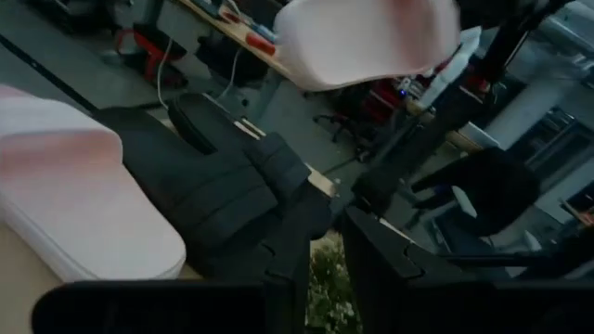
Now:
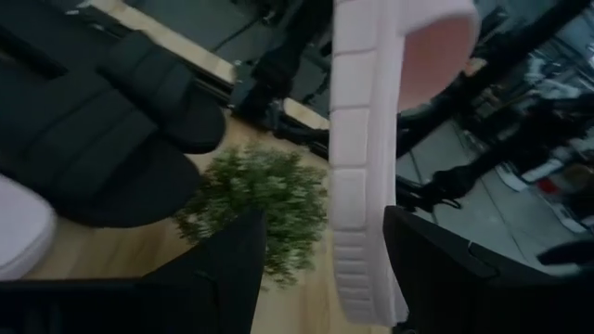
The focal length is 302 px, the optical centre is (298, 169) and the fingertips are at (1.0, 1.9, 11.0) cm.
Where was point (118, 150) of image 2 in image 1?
[246, 213]
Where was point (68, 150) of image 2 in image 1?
[210, 203]
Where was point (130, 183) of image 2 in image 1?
[245, 246]
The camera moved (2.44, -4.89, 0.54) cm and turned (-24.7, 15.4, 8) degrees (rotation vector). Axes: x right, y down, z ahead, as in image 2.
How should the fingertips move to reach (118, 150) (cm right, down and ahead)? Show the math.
In image 1: (246, 213)
Lens distortion: small
Without the rotation = (246, 213) rotated by (24.7, -15.4, -8) degrees = (150, 92)
Disparity in y = 92 - 150 = -58 px
Pixels from centre = 92 - 169 = -77 px
Depth = (focal length × move down - pixels from centre × move ahead) / disparity = (302 × (-4.89) - (-77) × 0.54) / (-58) = (-1476.78 - (-41.58)) / (-58) = -1435.2 / (-58) = 24.7 cm
Right of the camera ≈ -14.9 cm
Down from the camera ≈ -1.6 cm
From the fingertips = (right, down, depth) - fingertips = (-14.9, -1.6, 24.7) - (1.0, 1.9, 11.0) = (-15.9, -3.5, 13.7) cm
Would the fingertips close on that exact spot? no
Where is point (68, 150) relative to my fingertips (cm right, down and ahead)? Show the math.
In image 1: (210, 203)
Lens distortion: small
Without the rotation = (210, 203) rotated by (24.7, -15.4, -8) degrees = (102, 86)
Disparity in y = 86 - 150 = -64 px
Pixels from centre = 86 - 169 = -83 px
Depth = (focal length × move down - pixels from centre × move ahead) / disparity = (302 × (-4.89) - (-83) × 0.54) / (-64) = (-1476.78 - (-44.82)) / (-64) = -1431.96 / (-64) = 22.4 cm
Right of the camera ≈ -17.4 cm
Down from the camera ≈ -1.4 cm
From the fingertips = (right, down, depth) - fingertips = (-17.4, -1.4, 22.4) - (1.0, 1.9, 11.0) = (-18.4, -3.3, 11.4) cm
Would the fingertips close on that exact spot? no
